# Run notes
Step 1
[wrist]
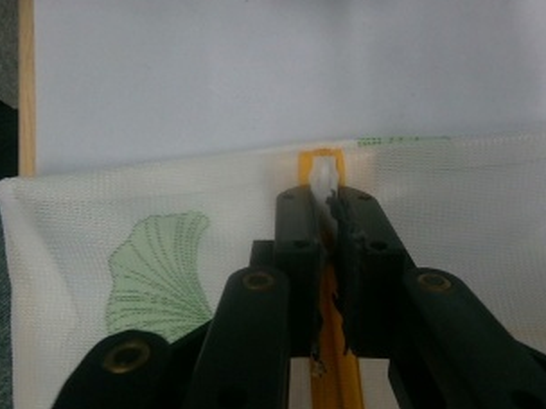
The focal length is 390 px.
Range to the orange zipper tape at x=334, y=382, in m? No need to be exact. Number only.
0.09
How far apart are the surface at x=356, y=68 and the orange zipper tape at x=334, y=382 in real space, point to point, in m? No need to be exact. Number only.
0.09
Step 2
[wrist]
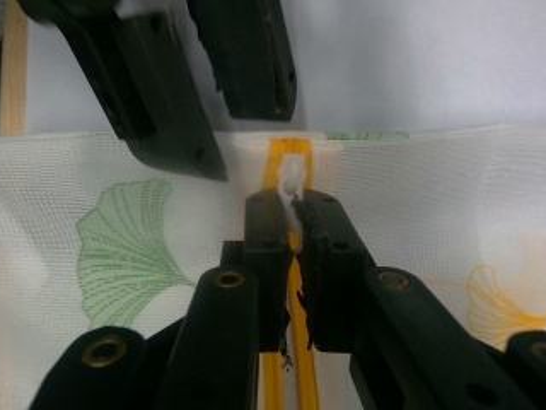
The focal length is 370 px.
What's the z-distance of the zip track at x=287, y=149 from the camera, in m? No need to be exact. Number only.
0.10
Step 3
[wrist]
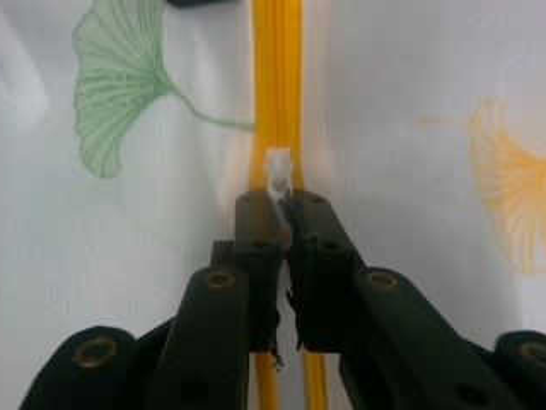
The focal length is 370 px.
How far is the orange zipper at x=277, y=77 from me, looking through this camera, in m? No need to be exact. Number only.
0.10
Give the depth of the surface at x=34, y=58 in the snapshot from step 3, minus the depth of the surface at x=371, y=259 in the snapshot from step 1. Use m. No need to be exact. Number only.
0.04
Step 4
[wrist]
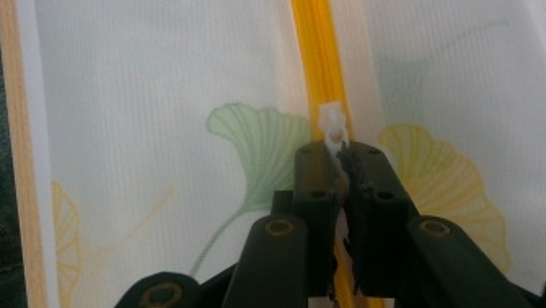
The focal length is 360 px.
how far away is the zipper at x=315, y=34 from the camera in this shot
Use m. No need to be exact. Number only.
0.10
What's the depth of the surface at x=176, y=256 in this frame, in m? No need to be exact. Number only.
0.10
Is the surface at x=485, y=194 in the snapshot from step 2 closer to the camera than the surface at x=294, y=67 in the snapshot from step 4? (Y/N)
N.
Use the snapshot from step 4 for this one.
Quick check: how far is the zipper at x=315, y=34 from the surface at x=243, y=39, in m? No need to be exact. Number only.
0.02
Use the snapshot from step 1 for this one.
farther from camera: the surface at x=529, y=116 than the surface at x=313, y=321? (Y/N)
Y.
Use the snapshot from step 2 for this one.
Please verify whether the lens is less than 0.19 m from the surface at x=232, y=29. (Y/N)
Y.
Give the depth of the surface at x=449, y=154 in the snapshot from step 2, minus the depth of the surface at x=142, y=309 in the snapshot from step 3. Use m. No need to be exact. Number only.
0.03
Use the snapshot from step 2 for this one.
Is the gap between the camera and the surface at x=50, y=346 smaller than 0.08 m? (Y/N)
N.
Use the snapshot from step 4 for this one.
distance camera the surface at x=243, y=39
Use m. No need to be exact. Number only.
0.10
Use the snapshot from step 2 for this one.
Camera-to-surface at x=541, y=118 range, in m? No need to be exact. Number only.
0.15
